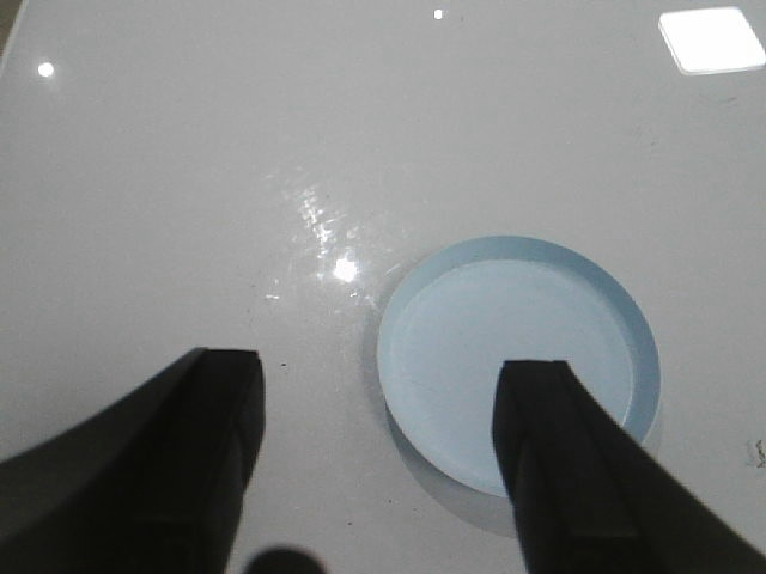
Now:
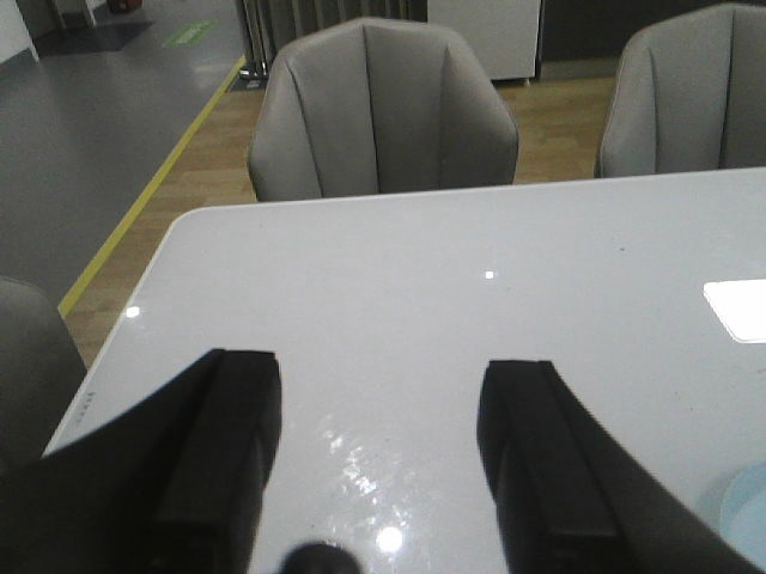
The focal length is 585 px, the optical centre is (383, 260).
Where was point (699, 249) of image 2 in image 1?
out of view
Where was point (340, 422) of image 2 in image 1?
[274, 183]
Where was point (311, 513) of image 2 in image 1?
[251, 278]
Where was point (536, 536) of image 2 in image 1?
on the gripper
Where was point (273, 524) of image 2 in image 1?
[211, 291]
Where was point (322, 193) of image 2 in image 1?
out of view
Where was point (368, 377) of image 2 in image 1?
[301, 131]
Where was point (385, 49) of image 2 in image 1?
out of view
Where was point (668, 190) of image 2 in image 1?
out of view
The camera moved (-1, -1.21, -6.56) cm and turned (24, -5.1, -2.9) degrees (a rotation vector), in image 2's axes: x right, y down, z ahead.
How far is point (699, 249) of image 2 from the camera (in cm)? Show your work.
Match in image 1: out of view, so can't triangulate
Estimated depth ≈ 72.4 cm
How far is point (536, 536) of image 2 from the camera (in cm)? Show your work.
Match in image 1: it moves with the camera, so can't triangulate
Estimated depth ≈ 7.5 cm
